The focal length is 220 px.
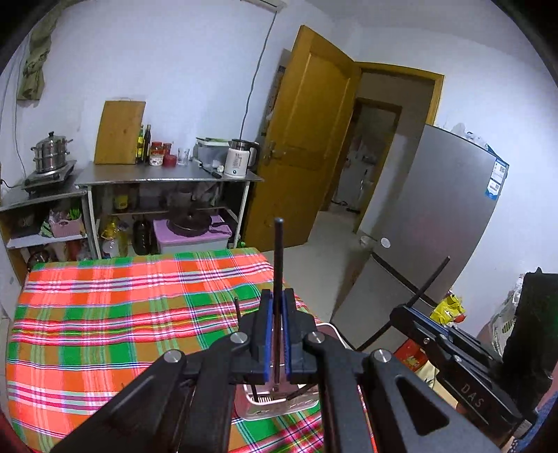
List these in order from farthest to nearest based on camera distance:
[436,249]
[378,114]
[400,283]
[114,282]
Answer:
[378,114], [400,283], [436,249], [114,282]

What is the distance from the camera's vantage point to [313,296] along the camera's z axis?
5.346 ft

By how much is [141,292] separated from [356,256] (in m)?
2.35

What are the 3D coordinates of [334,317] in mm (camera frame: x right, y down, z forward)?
(404, 536, 1365)

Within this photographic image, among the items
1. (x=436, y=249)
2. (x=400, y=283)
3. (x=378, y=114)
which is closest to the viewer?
(x=436, y=249)

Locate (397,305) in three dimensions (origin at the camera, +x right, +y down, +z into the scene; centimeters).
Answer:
(65.2, 35.1, 98.4)

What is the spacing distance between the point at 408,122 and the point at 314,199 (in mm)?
1738

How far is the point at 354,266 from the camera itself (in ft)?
7.17

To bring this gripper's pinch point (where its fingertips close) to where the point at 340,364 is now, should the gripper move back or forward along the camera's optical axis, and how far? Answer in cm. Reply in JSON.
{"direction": "back", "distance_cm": 6.7}

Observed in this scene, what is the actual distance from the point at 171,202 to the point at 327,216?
2.48 m

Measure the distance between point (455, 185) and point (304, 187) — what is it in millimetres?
1295

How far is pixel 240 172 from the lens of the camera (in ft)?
4.21

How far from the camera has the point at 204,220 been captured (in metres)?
1.41

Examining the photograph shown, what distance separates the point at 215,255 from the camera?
61.8 cm

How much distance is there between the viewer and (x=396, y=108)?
212.8 cm

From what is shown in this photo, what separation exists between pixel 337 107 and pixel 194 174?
129.5 centimetres

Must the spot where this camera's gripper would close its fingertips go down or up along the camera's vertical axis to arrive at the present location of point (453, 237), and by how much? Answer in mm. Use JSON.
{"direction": "up", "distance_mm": 43}

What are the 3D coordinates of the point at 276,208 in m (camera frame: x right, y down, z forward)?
(0.010, -0.256, 1.764)

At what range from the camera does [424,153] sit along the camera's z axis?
2.601 ft

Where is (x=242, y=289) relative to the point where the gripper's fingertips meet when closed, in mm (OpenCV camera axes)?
(-79, 87, 378)

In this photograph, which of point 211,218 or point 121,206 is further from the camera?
point 211,218

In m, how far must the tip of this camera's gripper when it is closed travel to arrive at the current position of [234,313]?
0.35

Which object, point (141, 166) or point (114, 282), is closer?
point (114, 282)

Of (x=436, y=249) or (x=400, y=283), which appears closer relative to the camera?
(x=436, y=249)

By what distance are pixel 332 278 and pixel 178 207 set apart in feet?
4.69

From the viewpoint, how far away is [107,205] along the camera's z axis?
1.09 metres

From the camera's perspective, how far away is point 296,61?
110.1cm
